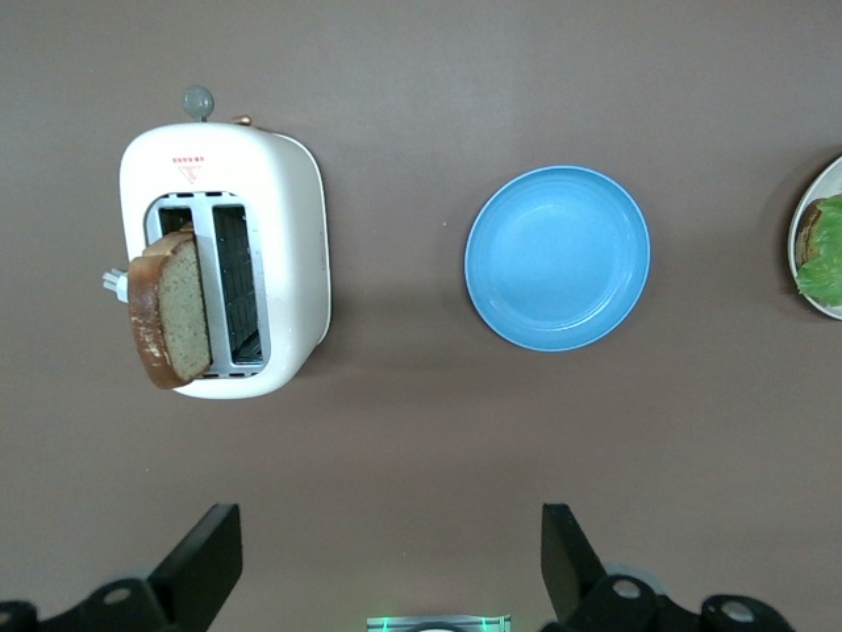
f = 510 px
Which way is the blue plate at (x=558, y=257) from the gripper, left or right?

right

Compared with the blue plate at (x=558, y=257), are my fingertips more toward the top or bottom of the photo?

bottom

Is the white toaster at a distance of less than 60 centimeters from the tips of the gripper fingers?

yep

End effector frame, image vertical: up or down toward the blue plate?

up

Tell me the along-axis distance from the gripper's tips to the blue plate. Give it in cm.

40.6 centimeters

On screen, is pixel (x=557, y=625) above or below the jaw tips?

below

